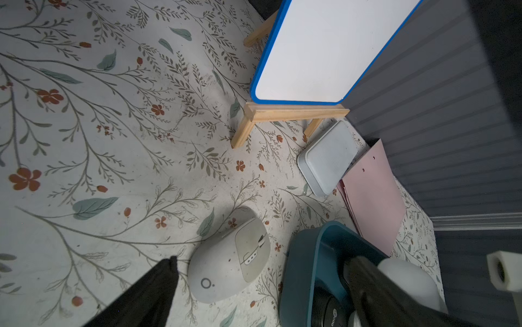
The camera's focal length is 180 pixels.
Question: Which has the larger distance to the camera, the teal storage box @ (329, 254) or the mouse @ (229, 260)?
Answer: The teal storage box is the more distant one.

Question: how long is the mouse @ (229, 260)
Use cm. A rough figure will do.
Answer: I make the mouse @ (229, 260) about 10 centimetres.

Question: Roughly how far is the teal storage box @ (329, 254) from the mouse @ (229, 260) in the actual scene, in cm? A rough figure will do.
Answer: Around 22 centimetres, point to point.

